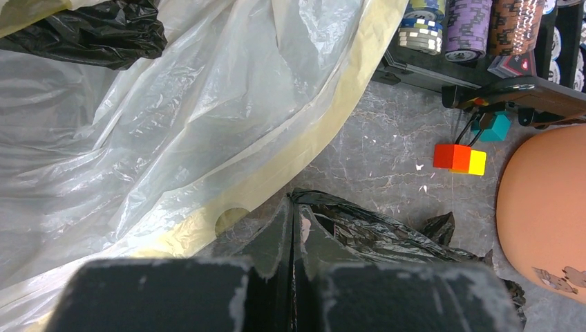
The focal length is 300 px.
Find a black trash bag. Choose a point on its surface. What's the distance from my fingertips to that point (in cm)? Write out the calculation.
Where the fingertips would meet: pixel (293, 204), depth: about 14.9 cm
Black trash bag: pixel (104, 34), depth: about 13.1 cm
Forward = object depth - fingertip depth = 13.1 - 14.9 = -1.8 cm
Right of the fingertips: about -8.4 cm
Down from the fingertips: about -7.7 cm
Distance = sqrt(forward^2 + right^2 + down^2) = sqrt((-1.8)^2 + (-8.4)^2 + (-7.7)^2) = 11.5 cm
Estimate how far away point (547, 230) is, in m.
0.31
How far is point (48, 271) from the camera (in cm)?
17.3
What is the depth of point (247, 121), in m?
0.23
